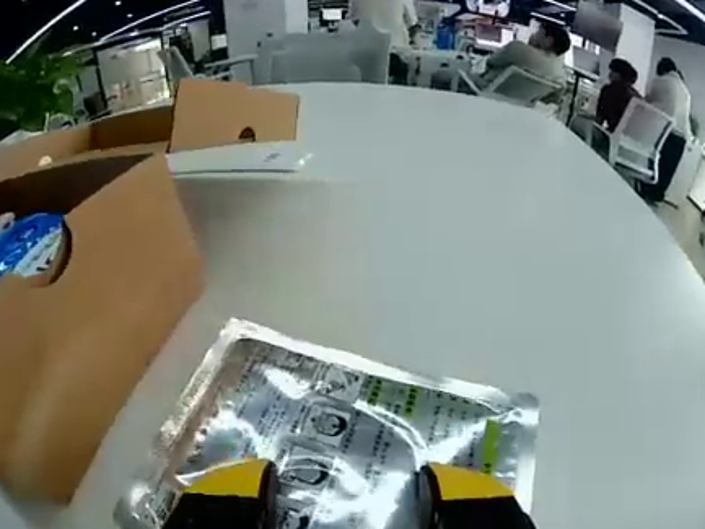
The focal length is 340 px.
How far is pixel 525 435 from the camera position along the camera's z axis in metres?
0.123

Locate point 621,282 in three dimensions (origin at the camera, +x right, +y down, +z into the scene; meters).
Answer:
(0.207, 0.005, 0.205)

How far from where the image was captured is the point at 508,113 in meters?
0.622

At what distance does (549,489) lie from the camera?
0.334ft

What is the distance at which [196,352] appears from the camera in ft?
0.528

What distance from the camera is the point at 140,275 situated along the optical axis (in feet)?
0.468

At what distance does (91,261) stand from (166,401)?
75mm

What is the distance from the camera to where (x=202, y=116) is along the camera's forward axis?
0.523ft

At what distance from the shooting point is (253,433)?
12.7cm

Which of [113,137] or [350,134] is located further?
[350,134]

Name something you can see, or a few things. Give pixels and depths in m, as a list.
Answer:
- white desk (507, 259): 0.221 m

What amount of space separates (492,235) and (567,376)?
0.126 meters

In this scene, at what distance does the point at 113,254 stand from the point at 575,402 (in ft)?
0.744

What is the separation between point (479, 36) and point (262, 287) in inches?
120.55

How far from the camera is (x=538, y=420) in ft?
0.419

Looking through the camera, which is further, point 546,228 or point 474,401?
point 546,228

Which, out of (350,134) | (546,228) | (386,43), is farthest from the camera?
(386,43)

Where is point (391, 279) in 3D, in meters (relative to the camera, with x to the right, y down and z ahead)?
(0.023, 0.009, 0.205)
